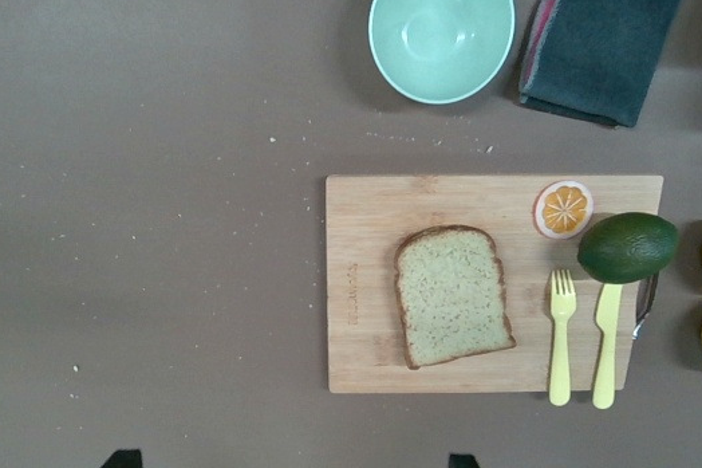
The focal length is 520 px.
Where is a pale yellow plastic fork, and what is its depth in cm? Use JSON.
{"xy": [564, 305], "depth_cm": 52.9}
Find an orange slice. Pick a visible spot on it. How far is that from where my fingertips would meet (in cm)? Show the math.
Where the fingertips would meet: pixel (300, 465), depth ≈ 16.4 cm
Orange slice: pixel (564, 204), depth ≈ 50.3 cm
Forward = object depth - fingertip depth = 50.3 - 16.4 = 33.9 cm
Right of the fingertips ≈ 23.5 cm
Down from the fingertips ≈ -13.0 cm
Distance = √(forward² + right² + down²) = √(33.9² + 23.5² + (-13.0)²) = 43.2 cm
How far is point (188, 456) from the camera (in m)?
0.623
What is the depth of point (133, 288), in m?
0.556
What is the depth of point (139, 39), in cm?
47.8
